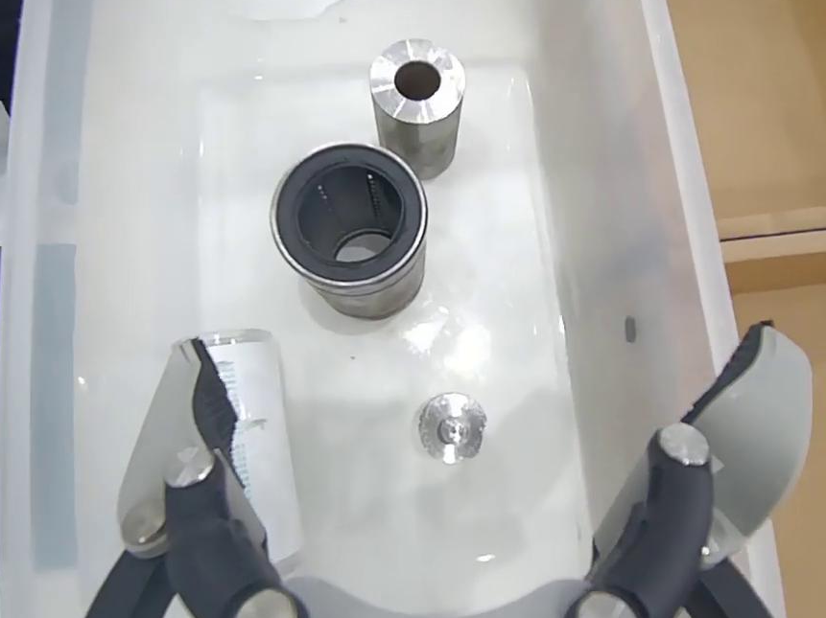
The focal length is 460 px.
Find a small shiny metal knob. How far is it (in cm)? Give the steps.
Pixel: (451, 426)
Opposite edges: (444, 461), (456, 393)
Span in pixels = √((456 − 444)² + (461 − 393)²) = 69 px
Real span ≈ 3.1 cm
Distance = focal length × real span / span in pixels = 460 × 3.1 / 69 = 20.7 cm
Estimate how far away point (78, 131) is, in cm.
14.5
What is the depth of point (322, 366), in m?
0.21
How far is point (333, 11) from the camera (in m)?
0.20
